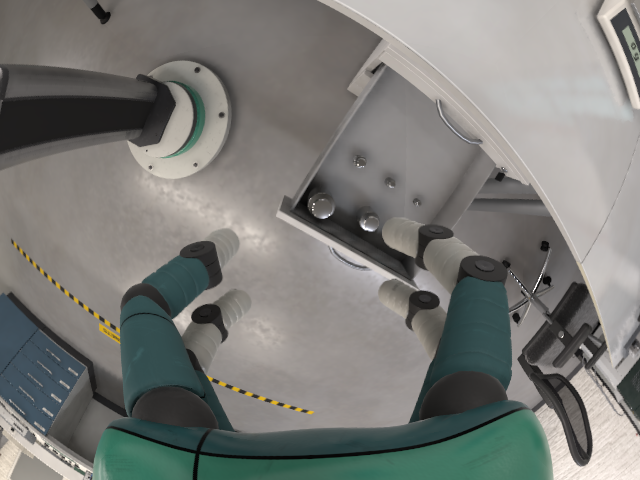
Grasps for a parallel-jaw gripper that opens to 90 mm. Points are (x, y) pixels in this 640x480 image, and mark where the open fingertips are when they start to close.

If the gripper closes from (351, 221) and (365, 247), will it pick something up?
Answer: No

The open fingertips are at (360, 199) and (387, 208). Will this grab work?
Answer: No

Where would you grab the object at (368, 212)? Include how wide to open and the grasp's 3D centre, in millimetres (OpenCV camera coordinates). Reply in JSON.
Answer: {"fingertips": [[356, 226], [379, 211]], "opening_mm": 70, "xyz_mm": [123, -55, 654]}

